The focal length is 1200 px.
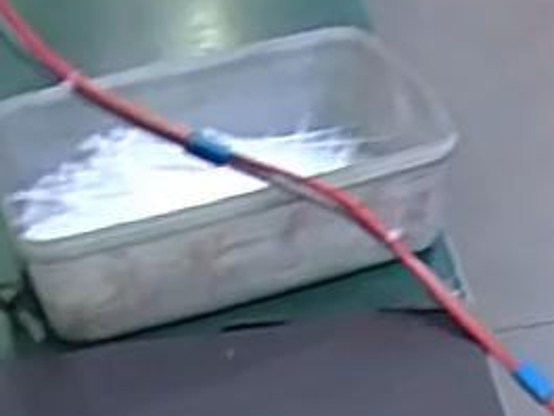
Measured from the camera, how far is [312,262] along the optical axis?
588mm

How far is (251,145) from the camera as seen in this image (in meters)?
0.70

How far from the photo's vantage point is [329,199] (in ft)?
1.84

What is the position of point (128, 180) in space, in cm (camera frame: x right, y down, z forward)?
(-8.1, -1.5, 66.7)

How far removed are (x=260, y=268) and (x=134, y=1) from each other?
565 mm

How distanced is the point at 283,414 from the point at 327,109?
0.727 ft

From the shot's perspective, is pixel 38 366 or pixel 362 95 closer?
pixel 38 366

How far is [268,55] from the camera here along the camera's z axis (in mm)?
686

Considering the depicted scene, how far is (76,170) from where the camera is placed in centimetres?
67.1

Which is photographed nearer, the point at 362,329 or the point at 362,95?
the point at 362,329

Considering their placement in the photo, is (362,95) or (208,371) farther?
(362,95)

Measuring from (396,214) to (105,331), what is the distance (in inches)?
6.04

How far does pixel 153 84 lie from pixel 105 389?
0.20 meters

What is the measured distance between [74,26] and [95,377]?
0.59 m

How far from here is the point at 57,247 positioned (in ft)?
1.76

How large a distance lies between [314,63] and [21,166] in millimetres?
173

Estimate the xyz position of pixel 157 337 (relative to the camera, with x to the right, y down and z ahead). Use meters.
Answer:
(-0.057, 0.063, 0.579)

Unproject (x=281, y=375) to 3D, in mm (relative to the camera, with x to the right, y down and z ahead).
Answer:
(2, 77, 548)

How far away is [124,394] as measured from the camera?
21.54 inches

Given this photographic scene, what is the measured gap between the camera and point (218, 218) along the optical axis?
21.78 inches

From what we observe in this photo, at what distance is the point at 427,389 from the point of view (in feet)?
1.75
